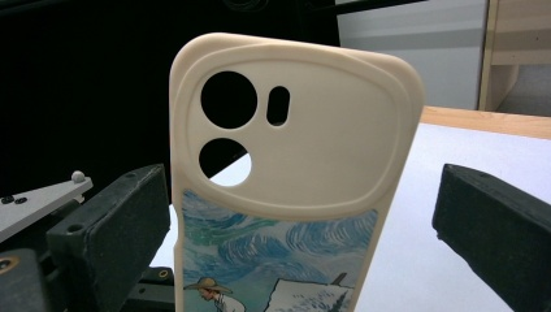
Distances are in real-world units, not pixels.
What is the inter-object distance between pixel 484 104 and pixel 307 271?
1.591 metres

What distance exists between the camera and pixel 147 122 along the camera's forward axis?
1156mm

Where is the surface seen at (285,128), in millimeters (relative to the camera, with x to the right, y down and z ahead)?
(3, -8, 80)

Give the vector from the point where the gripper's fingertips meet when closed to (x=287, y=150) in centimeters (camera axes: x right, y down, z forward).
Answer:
(-0.5, -0.8, -3.0)

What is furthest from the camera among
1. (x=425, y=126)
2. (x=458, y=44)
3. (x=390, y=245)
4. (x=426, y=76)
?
(x=426, y=76)

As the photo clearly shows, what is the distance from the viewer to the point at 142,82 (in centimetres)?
111.8

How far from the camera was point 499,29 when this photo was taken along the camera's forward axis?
113.7 centimetres

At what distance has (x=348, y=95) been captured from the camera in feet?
0.246

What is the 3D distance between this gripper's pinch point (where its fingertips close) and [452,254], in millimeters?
224

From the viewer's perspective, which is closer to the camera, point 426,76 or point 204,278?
point 204,278

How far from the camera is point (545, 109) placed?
1384mm

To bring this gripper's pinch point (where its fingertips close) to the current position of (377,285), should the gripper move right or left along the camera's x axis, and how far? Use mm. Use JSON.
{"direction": "right", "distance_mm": 82}

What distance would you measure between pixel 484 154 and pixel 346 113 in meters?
0.365

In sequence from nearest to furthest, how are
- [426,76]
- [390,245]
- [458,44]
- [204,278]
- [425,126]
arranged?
[204,278] → [390,245] → [425,126] → [458,44] → [426,76]

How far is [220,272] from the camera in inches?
3.83

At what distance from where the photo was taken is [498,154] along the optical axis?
0.343 meters

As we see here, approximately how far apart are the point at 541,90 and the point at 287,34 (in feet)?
4.634

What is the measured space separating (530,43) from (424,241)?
130.0 cm

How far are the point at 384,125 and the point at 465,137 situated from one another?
387 millimetres

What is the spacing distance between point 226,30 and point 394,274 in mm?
1347

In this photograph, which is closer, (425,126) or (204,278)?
(204,278)

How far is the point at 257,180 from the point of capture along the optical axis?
85 mm

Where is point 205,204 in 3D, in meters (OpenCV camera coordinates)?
(-0.021, 0.015, 0.088)

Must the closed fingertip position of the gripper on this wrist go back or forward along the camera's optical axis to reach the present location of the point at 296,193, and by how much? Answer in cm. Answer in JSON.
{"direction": "back", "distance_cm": 2.6}

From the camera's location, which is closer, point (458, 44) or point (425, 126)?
point (425, 126)

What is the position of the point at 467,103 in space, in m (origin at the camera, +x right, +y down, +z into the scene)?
(0.928, -0.251, 1.351)

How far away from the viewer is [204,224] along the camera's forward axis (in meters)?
0.090
